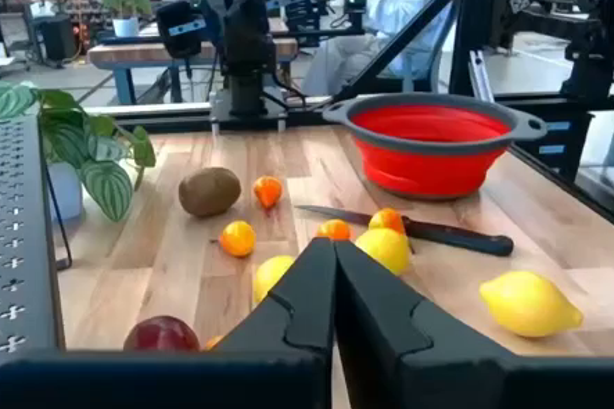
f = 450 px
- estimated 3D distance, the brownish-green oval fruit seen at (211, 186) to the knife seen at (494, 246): 29 centimetres
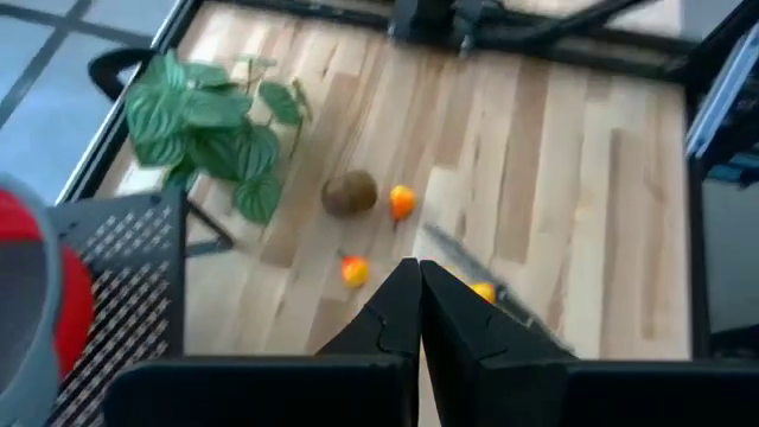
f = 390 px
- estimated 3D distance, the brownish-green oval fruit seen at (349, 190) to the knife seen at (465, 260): 16 centimetres
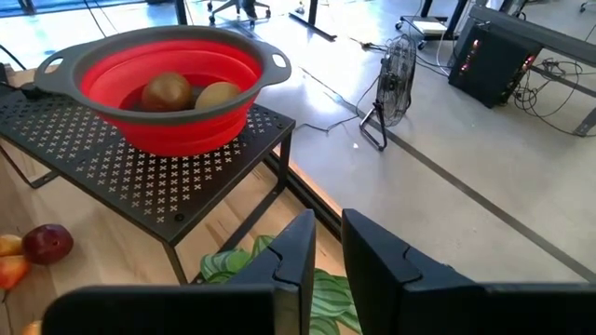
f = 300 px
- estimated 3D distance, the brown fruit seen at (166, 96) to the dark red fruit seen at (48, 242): 22 centimetres
